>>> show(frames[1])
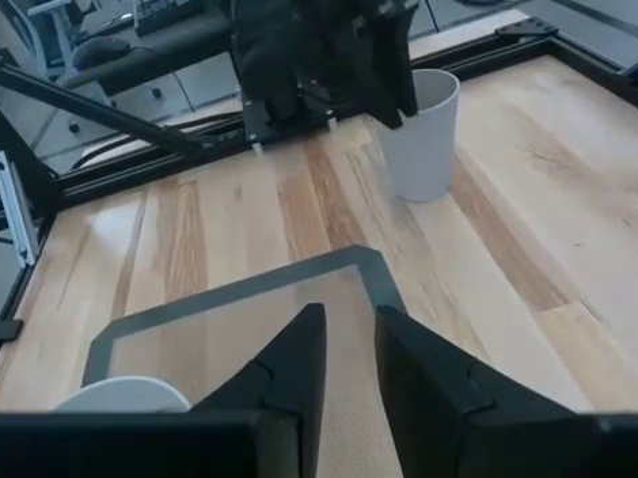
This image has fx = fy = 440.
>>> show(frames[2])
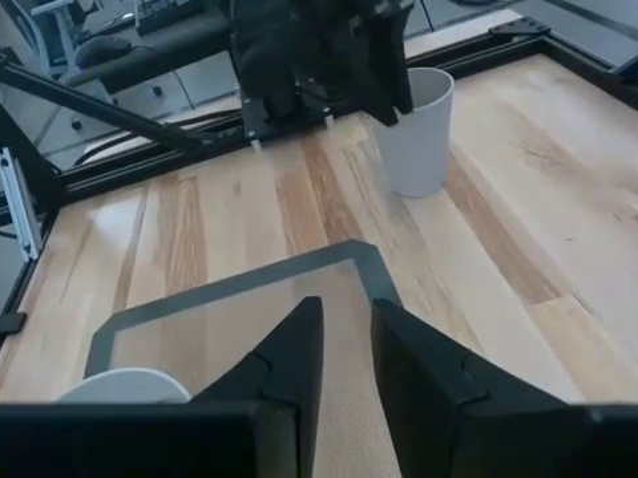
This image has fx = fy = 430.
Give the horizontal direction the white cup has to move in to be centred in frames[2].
left

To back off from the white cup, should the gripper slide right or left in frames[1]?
left

